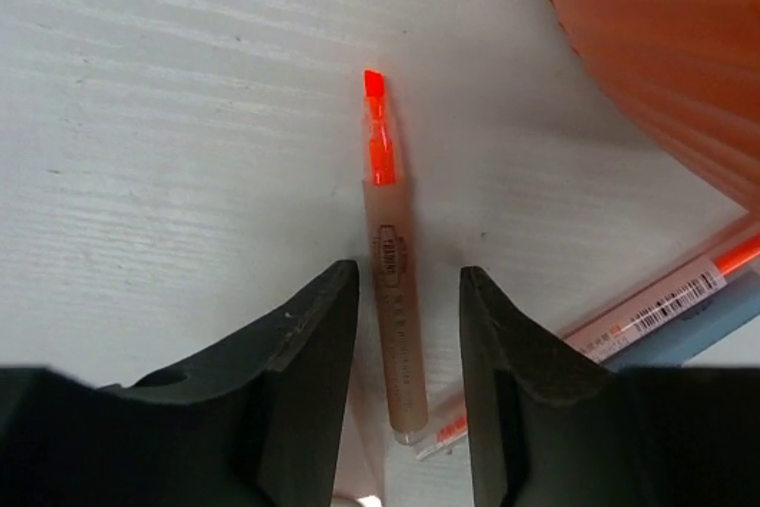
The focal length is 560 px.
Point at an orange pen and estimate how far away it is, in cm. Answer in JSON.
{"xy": [390, 209], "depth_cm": 14.3}
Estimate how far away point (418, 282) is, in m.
0.15
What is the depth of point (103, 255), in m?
0.15
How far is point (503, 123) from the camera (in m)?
0.14
